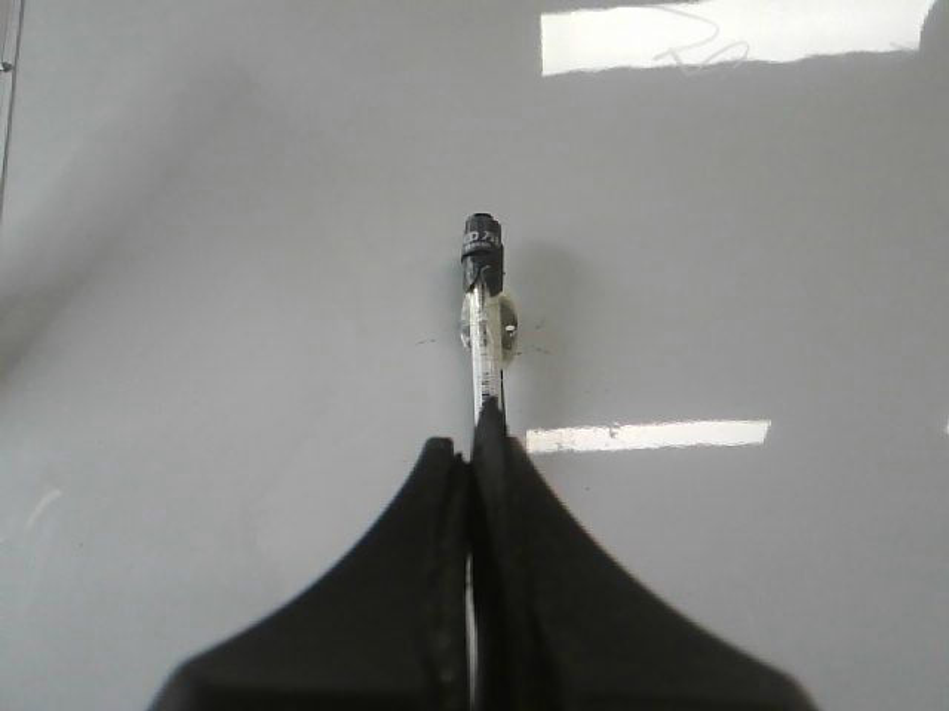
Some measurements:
Moving forward 100 millimeters along where it's aimed, does the hand stay short of the marker at x=485, y=319?
Answer: yes
how far left or right do the fingers have to go to be in line with the marker at x=485, y=319
Answer in millimetres. Leave out the unit. Use signs: + is left.
Answer: -9
